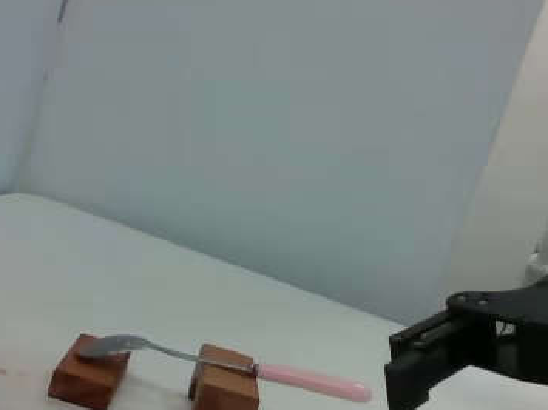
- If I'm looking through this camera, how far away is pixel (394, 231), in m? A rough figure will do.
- It's 0.85m away.
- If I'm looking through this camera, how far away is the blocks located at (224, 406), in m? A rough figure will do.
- It's 0.45m away.
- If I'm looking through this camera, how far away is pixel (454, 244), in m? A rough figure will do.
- It's 0.84m away.
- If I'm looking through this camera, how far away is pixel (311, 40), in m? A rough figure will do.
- It's 0.84m away.
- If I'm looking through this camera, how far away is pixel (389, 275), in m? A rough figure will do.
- It's 0.85m away.
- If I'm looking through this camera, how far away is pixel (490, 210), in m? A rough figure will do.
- It's 1.42m away.
